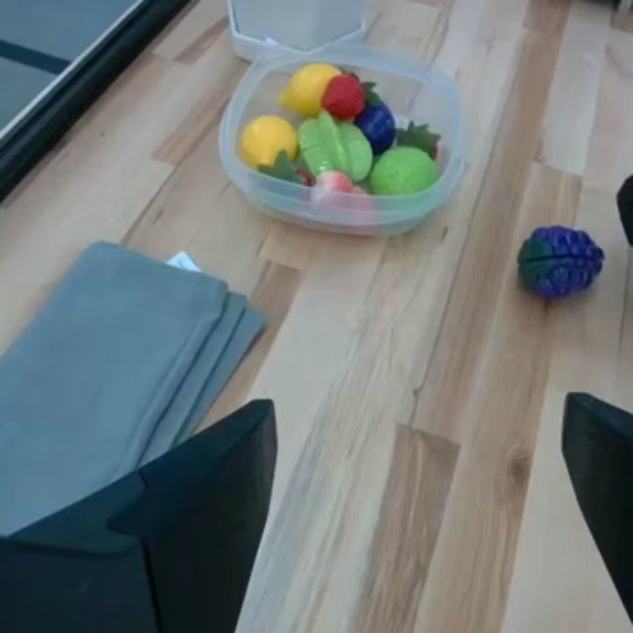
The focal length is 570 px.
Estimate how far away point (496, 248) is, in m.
0.43
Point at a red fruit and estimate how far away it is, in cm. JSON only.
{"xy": [345, 99], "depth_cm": 41.3}
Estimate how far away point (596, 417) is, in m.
0.09
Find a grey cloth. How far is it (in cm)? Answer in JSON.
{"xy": [87, 401], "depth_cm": 32.6}
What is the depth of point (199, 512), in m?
0.07
